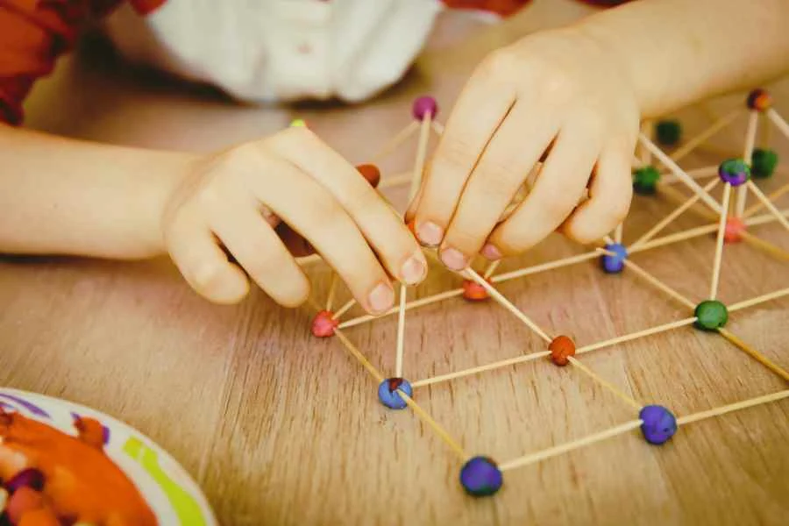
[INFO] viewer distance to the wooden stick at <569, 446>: 13 in
